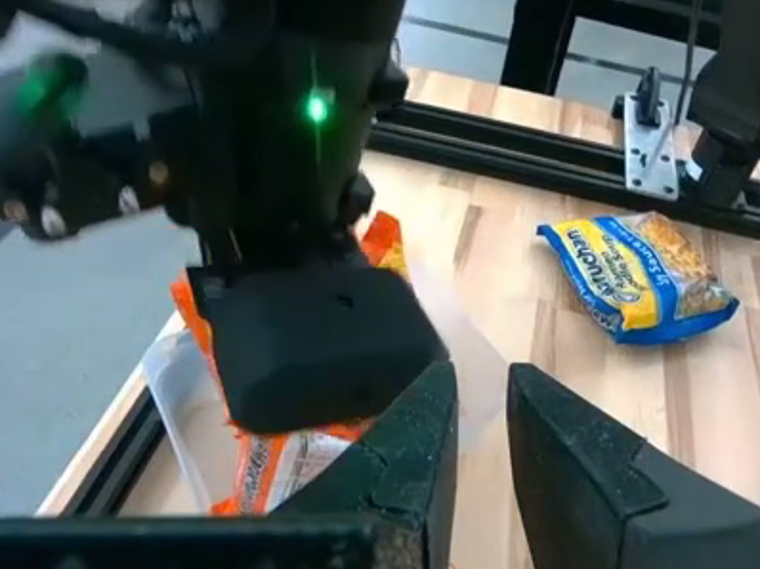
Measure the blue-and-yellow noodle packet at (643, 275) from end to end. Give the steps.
Physical size ≈ 12.2 cm
Opposite edges: (605, 216), (683, 337)
Apparent size = √((683 − 605)² + (337 − 216)²) = 144 px
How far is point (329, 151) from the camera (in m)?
0.179
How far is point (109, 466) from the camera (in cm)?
34.6
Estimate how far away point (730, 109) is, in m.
0.496
